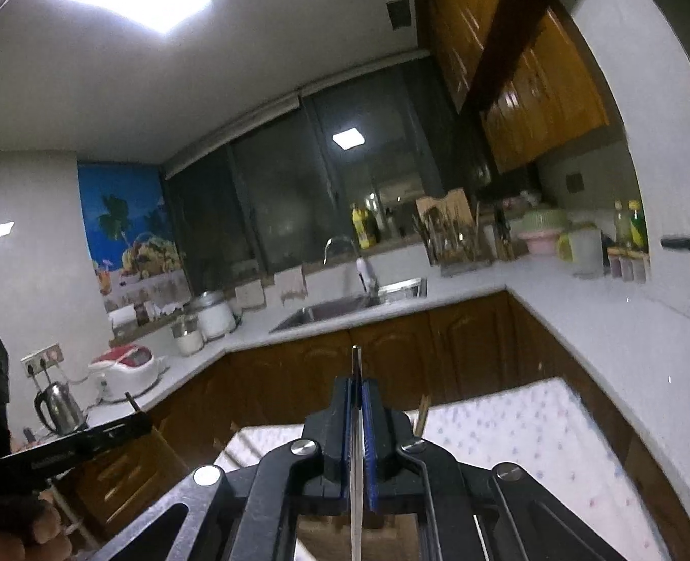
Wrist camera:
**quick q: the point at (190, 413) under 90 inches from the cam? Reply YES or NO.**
YES

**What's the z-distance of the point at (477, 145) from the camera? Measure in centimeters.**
171.9 centimeters

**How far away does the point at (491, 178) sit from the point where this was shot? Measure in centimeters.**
171.2 centimeters

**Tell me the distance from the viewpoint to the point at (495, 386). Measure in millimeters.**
1247 millimeters

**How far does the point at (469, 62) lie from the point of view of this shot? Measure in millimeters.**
1029 millimeters

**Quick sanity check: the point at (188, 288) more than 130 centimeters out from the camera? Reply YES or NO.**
YES

